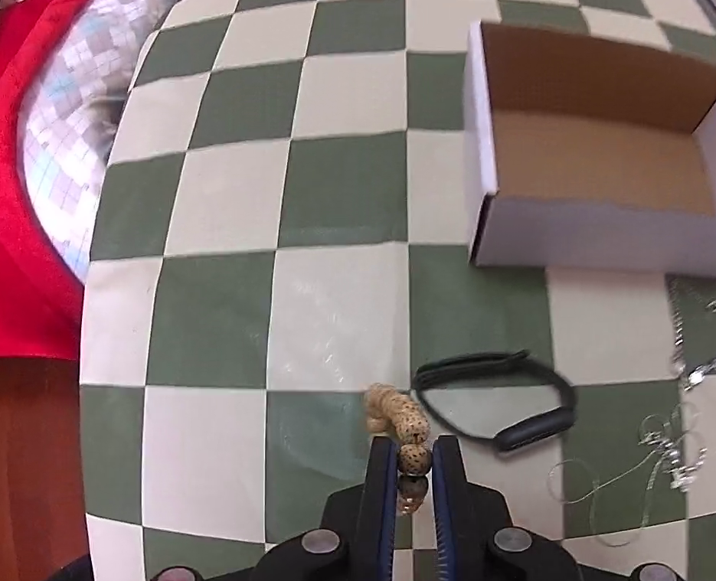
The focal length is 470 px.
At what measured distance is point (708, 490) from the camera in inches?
7.23

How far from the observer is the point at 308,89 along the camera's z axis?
0.303 m

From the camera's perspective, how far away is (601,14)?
0.311m

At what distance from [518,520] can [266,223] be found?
0.209 metres

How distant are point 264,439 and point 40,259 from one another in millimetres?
281

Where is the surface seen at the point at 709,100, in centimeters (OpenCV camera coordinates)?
(22.6, -13.3, 22.8)

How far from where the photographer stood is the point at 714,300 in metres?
0.219

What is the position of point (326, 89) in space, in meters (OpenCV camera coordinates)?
(-0.024, -0.138, 0.301)

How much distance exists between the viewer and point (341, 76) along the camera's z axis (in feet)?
0.998

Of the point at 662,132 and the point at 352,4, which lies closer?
the point at 662,132

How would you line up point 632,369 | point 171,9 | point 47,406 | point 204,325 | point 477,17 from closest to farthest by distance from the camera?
point 632,369
point 204,325
point 477,17
point 171,9
point 47,406

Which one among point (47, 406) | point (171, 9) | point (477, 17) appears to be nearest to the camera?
point (477, 17)

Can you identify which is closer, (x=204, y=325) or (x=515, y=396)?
(x=515, y=396)

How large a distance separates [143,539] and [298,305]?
0.158 meters

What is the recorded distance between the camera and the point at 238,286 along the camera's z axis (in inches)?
10.12

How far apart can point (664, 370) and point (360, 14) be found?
1.090ft

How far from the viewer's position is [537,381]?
219 millimetres

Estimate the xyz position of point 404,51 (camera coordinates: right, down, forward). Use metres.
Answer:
(0.029, -0.173, 0.307)

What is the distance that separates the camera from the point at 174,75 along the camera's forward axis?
13.01 inches

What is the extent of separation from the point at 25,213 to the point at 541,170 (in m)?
0.387

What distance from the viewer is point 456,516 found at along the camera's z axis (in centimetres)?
8.4

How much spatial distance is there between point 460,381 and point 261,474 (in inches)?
4.35

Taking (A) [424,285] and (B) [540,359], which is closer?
(B) [540,359]
